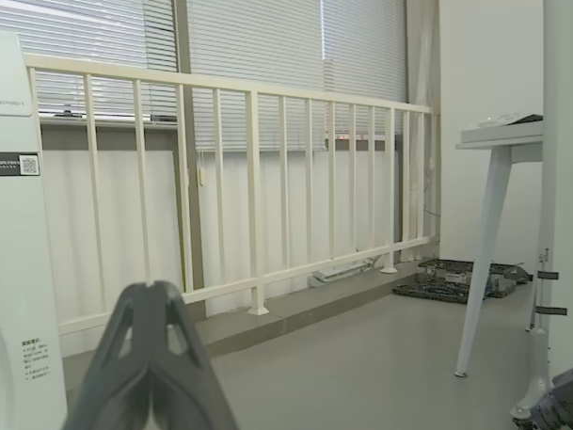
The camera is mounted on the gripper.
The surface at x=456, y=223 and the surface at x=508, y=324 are 69.5 centimetres apart.
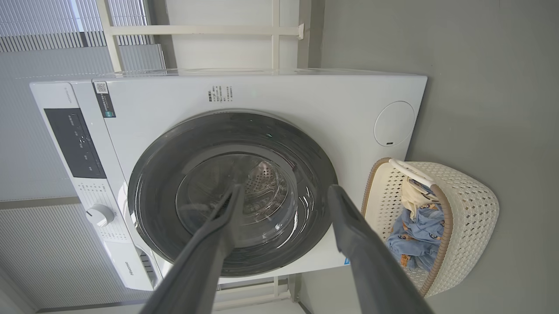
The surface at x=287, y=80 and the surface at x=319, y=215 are 32.0 centimetres apart.
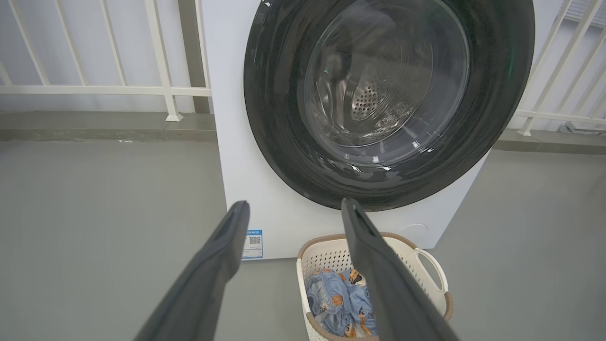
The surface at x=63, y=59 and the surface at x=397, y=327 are 140.2 centimetres apart.
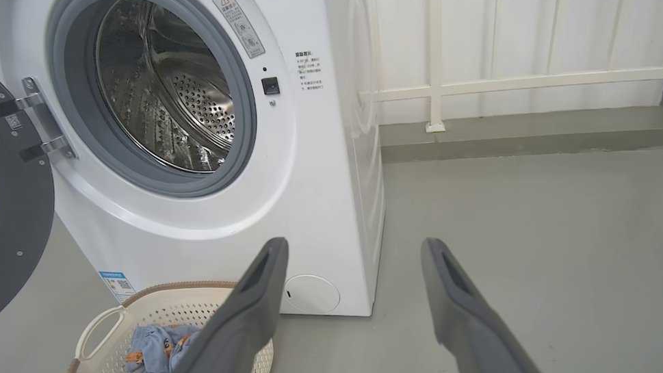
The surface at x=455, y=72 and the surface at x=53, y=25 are 110.6 centimetres apart.
